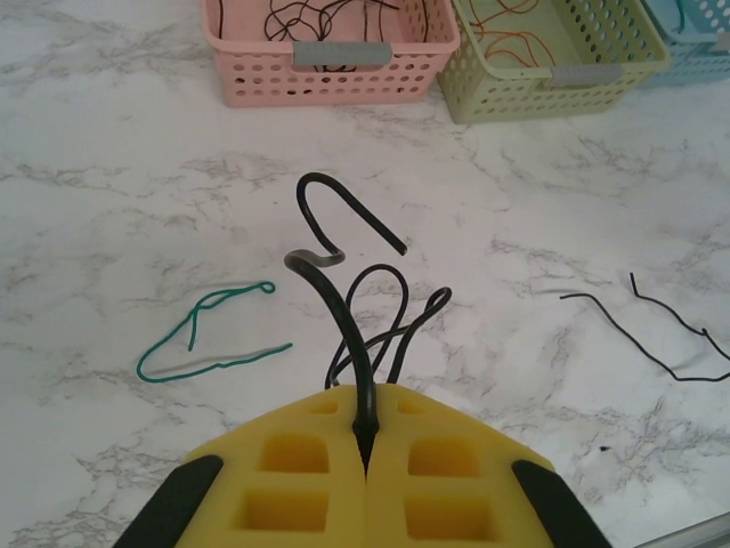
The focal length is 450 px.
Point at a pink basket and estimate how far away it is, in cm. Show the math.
Position in the image: (343, 77)
Endpoints: (215, 54), (451, 54)
Size in pixels = 451 - 215 = 236 px
Real size ≈ 19.4 cm
Depth = focal length × real size / size in pixels = 450 × 19.4 / 236 = 37.0 cm
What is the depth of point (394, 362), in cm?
34.4
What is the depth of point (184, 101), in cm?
39.8
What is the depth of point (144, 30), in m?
0.416
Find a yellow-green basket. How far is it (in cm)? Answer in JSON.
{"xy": [622, 69], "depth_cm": 40.5}
